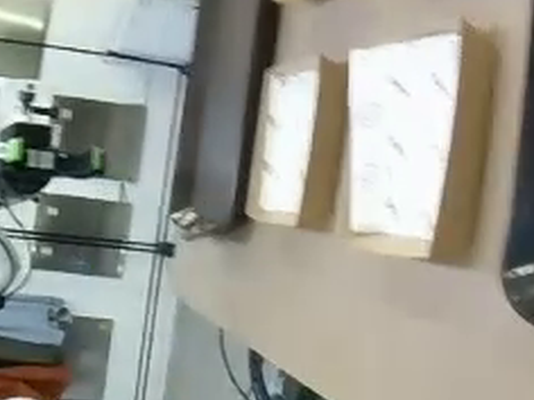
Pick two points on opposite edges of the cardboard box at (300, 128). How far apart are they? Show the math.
Actual size ≈ 14.1 cm
Edges: (288, 225), (309, 61)
Apparent size = √((309 - 288)² + (225 - 61)²) = 165 px
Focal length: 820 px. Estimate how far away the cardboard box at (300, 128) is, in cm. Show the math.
Distance = focal length · actual size / apparent size = 820 · 14.1 / 165 = 70.1 cm
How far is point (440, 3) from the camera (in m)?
0.505
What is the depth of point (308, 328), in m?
0.678
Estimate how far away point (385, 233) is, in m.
0.527
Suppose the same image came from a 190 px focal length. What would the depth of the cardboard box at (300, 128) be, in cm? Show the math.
Distance = focal length · actual size / apparent size = 190 · 14.1 / 165 = 16.2 cm
